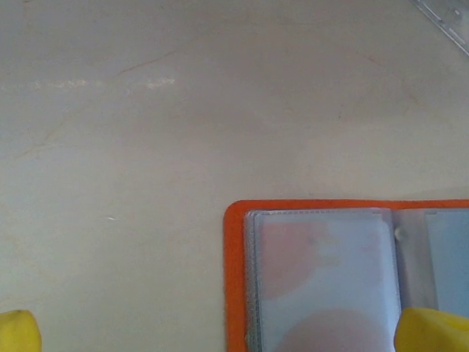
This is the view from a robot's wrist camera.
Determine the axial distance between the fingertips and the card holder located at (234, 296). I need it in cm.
That'd be 3.4 centimeters.
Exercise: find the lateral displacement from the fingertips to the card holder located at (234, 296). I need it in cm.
Roughly 0.7 centimeters to the right.
